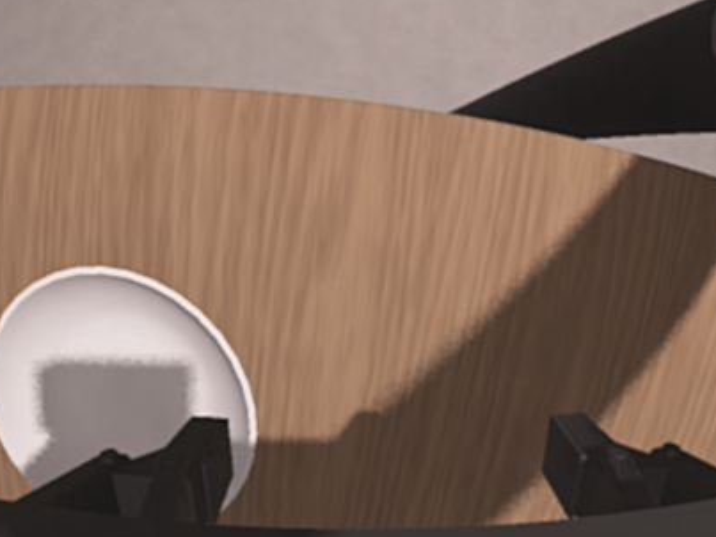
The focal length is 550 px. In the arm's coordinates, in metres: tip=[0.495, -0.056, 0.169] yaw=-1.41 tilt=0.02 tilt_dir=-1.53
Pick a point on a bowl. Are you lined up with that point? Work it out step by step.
Bowl: at (109, 374)
Spot straight below the gripper: (367, 308)
Offset right in the image: about -0.146 m
Offset up in the image: about -0.036 m
Image right, in the arm's axes = (cos(yaw), sin(yaw)) = (cos(-1.41), sin(-1.41)) = (0.160, -0.987)
Image up, in the arm's axes = (-sin(yaw), cos(yaw)) = (0.987, 0.160)
Move = offset right * image right + offset up * image up = -0.146 * (0.160, -0.987) + (-0.036) * (0.987, 0.160) = (-0.059, 0.138) m
New position = tip + move = (0.495, -0.056) + (-0.059, 0.138) = (0.436, 0.082) m
Distance to move = sqrt((-0.059)^2 + 0.138^2) = 0.150 m
Lined up (within 0.02 m)? 0.150 >= 0.02, so no
